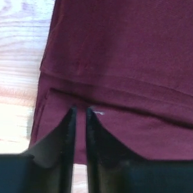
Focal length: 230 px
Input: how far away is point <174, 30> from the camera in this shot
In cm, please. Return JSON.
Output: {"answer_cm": 11.1}
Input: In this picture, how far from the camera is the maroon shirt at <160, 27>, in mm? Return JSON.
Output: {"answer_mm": 110}
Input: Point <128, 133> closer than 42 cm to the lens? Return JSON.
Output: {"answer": true}
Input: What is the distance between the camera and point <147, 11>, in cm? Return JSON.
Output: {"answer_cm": 10.3}
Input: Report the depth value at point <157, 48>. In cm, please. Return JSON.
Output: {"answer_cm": 11.8}
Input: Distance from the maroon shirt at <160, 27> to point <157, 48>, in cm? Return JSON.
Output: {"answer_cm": 1.2}
